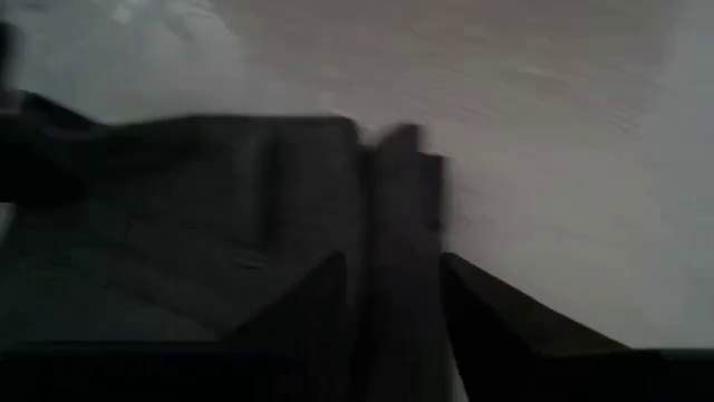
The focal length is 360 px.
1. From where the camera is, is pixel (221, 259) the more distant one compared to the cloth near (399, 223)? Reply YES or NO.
YES
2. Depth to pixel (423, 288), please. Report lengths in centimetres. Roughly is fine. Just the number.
16
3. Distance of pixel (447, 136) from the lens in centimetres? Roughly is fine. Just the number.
20
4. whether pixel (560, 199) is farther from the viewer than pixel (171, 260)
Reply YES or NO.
NO
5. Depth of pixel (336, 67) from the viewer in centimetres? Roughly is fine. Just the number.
24
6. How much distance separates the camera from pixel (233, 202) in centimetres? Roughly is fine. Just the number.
21
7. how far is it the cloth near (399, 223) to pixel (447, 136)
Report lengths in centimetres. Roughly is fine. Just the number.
6
